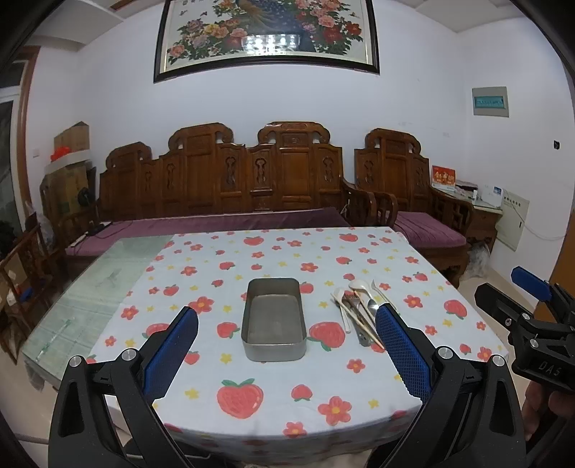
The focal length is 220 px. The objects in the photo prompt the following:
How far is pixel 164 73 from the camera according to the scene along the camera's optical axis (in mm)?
1163

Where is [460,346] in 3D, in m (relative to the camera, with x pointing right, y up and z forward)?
(0.401, -0.234, 0.354)

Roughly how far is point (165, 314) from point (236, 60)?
1710 millimetres

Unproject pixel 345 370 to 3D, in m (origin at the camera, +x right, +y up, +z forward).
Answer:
(0.110, -0.236, 0.356)

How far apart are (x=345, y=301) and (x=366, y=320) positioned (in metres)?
0.081

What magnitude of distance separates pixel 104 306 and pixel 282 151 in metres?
1.419

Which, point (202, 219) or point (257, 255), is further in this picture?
point (202, 219)

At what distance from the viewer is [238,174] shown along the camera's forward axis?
1504mm

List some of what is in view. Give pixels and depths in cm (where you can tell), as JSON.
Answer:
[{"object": "carved wooden sofa", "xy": [230, 187], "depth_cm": 151.9}, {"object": "strawberry-print tablecloth", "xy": [251, 259], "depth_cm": 73.0}, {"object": "glass-topped table", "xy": [90, 288]}, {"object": "empty metal tin", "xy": [274, 318], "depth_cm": 48.7}]

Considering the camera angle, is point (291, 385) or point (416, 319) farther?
point (416, 319)

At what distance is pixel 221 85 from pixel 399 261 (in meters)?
1.634

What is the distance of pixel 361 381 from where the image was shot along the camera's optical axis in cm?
33.2

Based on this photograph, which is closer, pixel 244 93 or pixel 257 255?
pixel 257 255

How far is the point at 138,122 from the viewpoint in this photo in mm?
1319

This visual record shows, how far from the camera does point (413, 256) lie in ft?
2.406

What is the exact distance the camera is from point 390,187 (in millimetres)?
1570

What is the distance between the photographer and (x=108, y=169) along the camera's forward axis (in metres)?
1.398

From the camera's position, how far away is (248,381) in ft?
1.115
